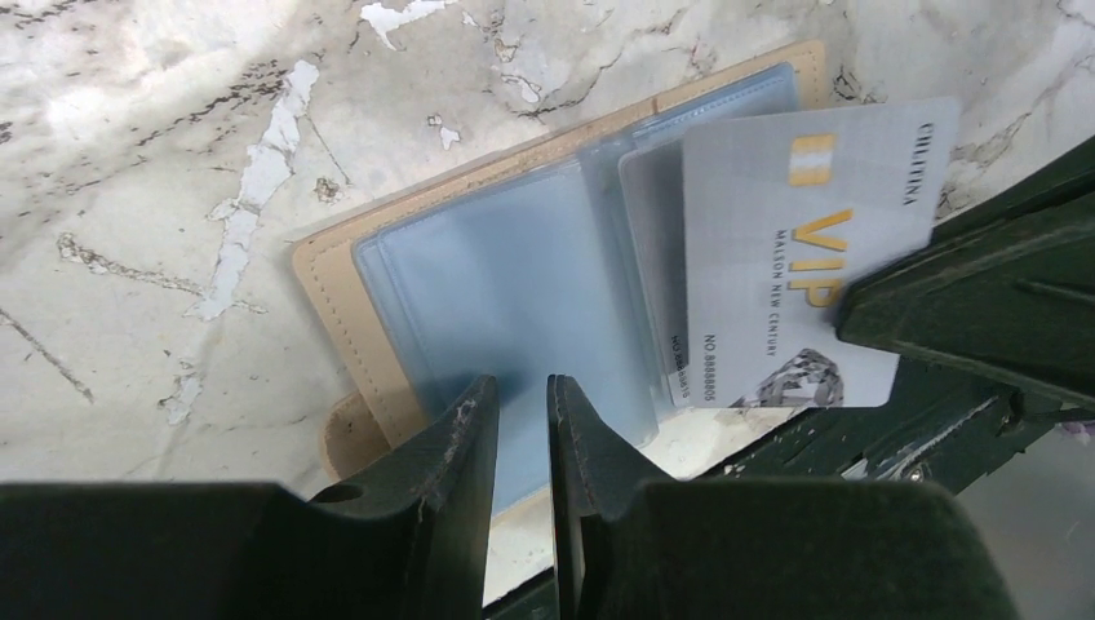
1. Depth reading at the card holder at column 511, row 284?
Looks like 15.0 cm.
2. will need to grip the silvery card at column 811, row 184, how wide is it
5.1 cm, roughly.
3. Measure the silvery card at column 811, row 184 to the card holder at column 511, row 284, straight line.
About 7.6 cm, straight-line.
